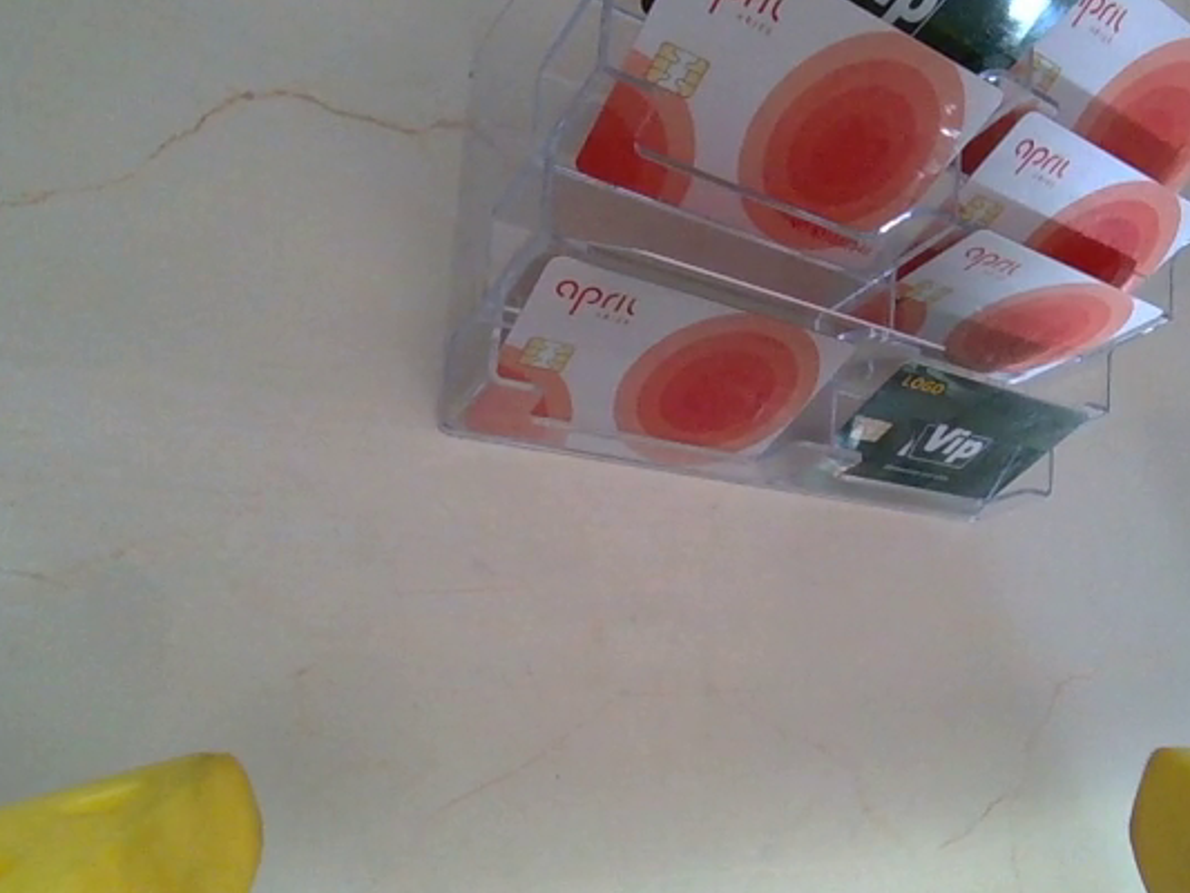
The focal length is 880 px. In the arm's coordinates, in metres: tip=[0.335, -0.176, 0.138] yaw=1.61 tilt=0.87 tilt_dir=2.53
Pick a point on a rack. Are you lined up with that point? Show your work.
Rack: pixel (550, 63)
Where the gripper would land if lowered vertically: (369, 726)
Gap right in the picture ≈ 0.037 m
Gap up in the picture ≈ 0.175 m
Picture right, in the arm's axes = (cos(yaw), sin(yaw)) = (cos(1.61), sin(1.61)) = (-0.039, 0.999)
Picture up, in the arm's axes = (-sin(yaw), cos(yaw)) = (-0.999, -0.039)
Move = gap right × picture right + gap up × picture up = 0.037 × (-0.039, 0.999) + 0.175 × (-0.999, -0.039) = (-0.176, 0.030) m
Target = tip + move = (0.335, -0.176) + (-0.176, 0.030) = (0.159, -0.146) m
Length of the move = √((-0.176)² + 0.030²) = 0.179 m
Lined up (within 0.02 m)? 0.179 ≥ 0.02, so no
